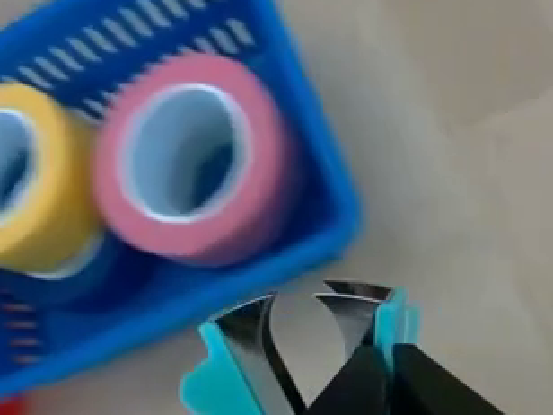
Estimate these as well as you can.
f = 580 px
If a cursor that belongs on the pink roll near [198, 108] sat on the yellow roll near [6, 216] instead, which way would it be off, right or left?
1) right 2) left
2) left

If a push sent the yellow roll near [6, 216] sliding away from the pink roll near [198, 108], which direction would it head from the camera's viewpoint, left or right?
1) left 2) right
1) left

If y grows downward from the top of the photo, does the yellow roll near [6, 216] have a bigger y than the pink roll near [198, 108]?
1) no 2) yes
2) yes

